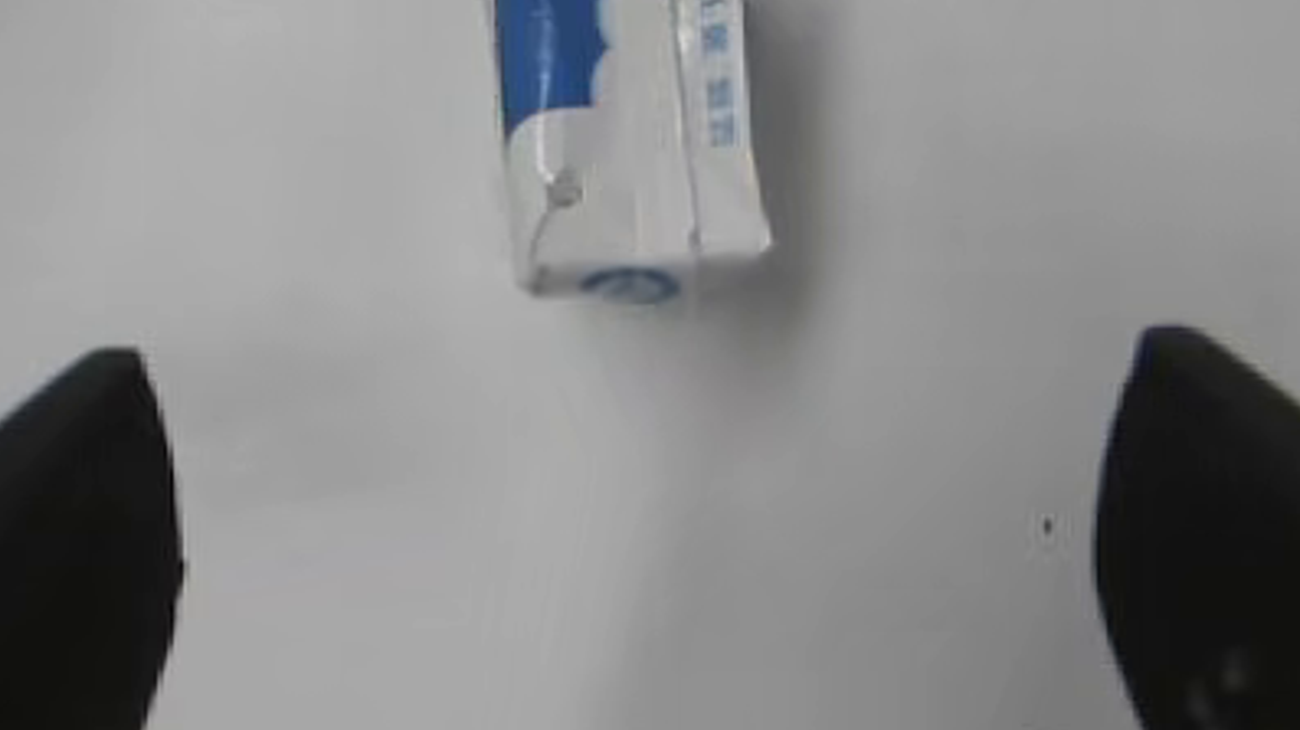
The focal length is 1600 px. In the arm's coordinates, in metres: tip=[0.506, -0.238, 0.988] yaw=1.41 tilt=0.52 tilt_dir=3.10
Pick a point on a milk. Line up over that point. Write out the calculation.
Milk: pixel (617, 57)
Where the gripper would land: (693, 356)
Error right in the picture ≈ -0.007 m
Error up in the picture ≈ 0.044 m
Picture right, in the arm's axes = (cos(yaw), sin(yaw)) = (cos(1.41), sin(1.41)) = (0.160, 0.987)
Picture up, in the arm's axes = (-sin(yaw), cos(yaw)) = (-0.987, 0.160)
Move = error right × picture right + error up × picture up = -0.007 × (0.160, 0.987) + 0.044 × (-0.987, 0.160) = (-0.045, 0.000) m
Goal = tip + move = (0.506, -0.238) + (-0.045, 0.000) = (0.461, -0.238) m
Distance to move = √((-0.045)² + 0.000²) = 0.045 m
Lined up before the move (within 0.02 m)? 0.045 ≥ 0.02, so no
